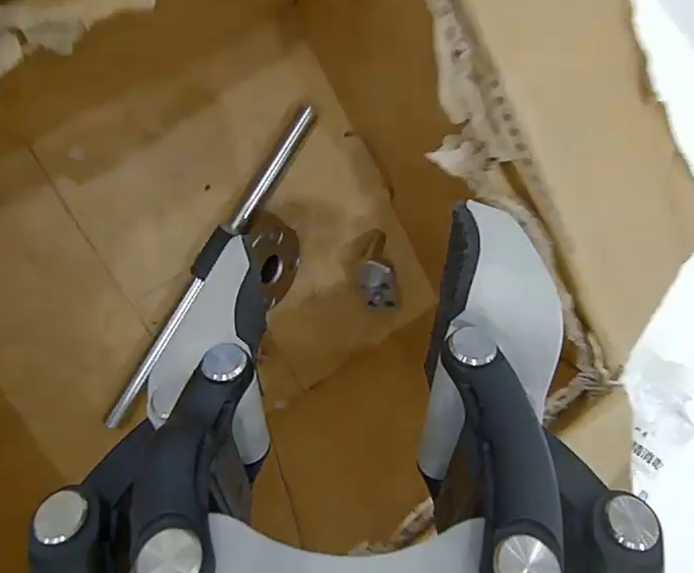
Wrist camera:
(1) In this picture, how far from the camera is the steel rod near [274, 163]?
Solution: ~28.9 centimetres.
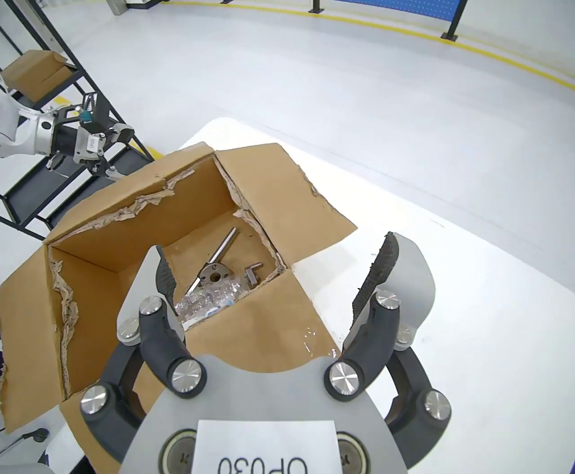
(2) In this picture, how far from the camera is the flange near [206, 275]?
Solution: ~41.1 centimetres.
